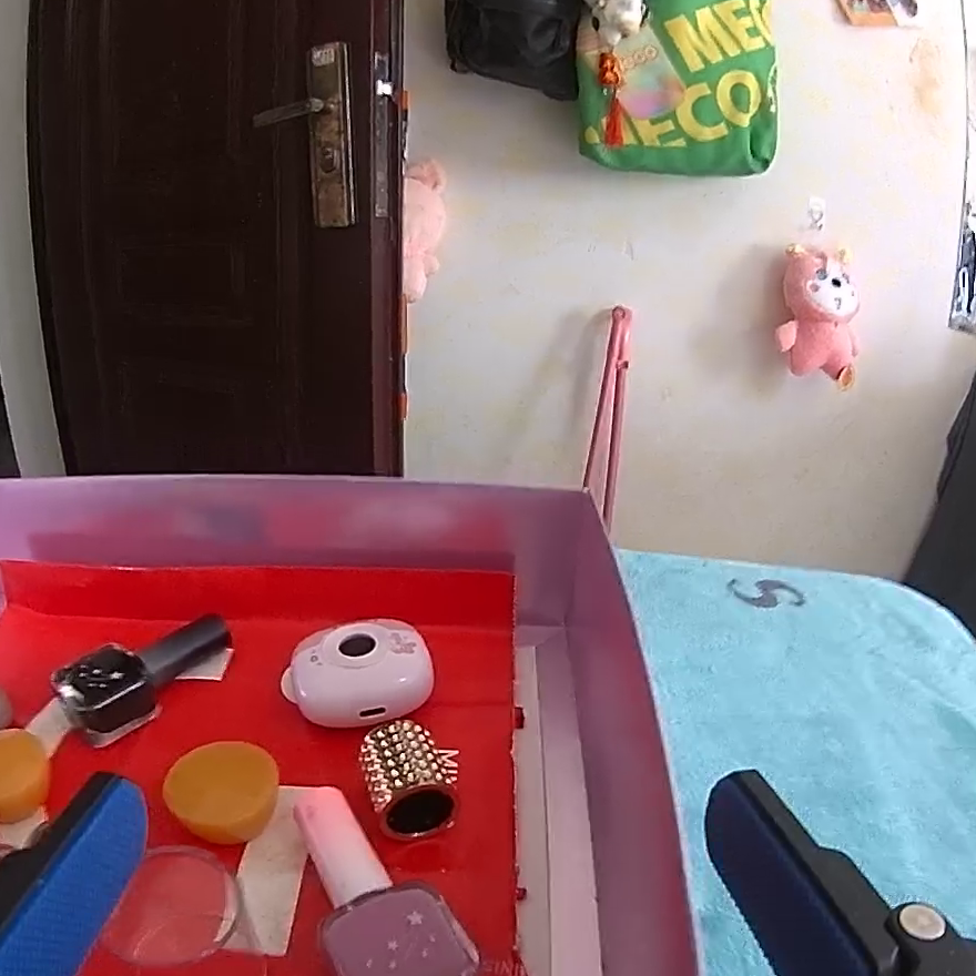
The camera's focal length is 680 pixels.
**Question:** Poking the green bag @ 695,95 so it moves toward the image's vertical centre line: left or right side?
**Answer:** Right.

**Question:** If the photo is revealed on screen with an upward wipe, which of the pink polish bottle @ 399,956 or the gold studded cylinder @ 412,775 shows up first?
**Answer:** The pink polish bottle.

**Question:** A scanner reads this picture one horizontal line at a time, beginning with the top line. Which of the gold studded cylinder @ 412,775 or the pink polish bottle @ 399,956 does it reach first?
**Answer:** The gold studded cylinder.

